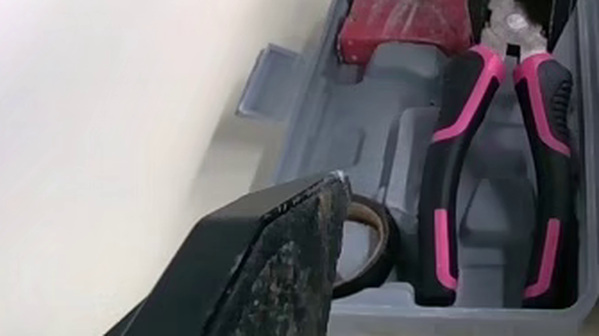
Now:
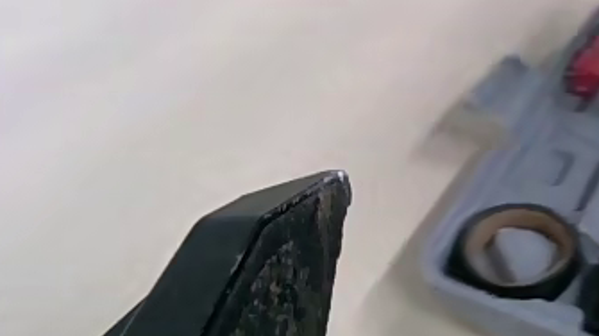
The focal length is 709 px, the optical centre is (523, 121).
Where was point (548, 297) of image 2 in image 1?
[375, 284]
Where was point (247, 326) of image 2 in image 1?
on the gripper
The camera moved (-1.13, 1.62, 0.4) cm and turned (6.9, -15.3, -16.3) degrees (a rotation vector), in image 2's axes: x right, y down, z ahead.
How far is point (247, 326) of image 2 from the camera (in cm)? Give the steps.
Same point in image 1: it moves with the camera, so can't triangulate
Estimated depth ≈ 6.7 cm
